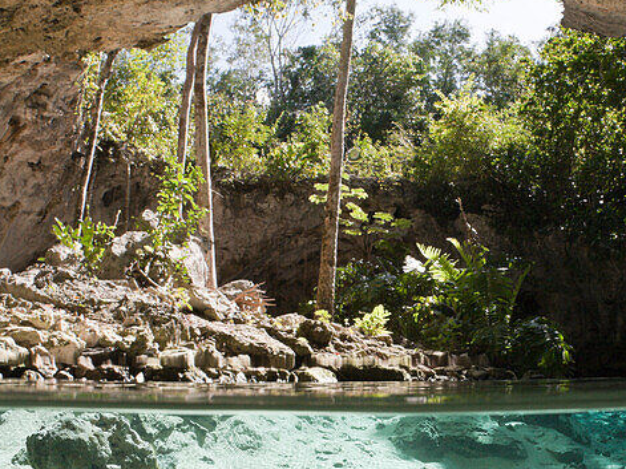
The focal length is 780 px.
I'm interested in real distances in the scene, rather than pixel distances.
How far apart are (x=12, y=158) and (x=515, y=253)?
28.2ft

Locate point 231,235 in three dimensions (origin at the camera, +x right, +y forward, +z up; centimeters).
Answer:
(-156, 1632, -7)

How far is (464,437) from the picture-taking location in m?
7.18

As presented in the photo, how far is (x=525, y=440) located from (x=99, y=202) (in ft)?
32.3

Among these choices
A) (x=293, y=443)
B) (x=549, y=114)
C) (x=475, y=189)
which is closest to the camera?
(x=293, y=443)

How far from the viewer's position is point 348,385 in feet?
22.5

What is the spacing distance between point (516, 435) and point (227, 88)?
2741 centimetres

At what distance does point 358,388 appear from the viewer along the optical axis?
6.38 metres

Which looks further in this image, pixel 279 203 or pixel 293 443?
pixel 279 203

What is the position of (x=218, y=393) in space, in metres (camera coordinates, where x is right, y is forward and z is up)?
(-0.60, 5.20, -1.05)

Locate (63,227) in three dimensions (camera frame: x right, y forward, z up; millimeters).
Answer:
(-2838, 9710, 32)

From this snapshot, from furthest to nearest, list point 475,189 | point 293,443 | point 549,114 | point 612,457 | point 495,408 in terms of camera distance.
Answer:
point 475,189
point 549,114
point 612,457
point 293,443
point 495,408

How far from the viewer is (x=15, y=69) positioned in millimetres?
5394

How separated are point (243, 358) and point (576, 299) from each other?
8.22m

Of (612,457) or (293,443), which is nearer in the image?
(293,443)

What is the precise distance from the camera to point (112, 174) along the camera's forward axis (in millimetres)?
15069

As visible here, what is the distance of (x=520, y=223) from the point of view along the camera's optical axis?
14.7 metres

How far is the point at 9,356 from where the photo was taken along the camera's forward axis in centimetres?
652

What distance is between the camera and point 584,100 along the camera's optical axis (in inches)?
486

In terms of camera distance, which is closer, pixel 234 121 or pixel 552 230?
pixel 552 230

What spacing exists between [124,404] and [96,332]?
2801 millimetres

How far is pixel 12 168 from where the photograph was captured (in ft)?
40.0

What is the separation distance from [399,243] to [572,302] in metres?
3.46
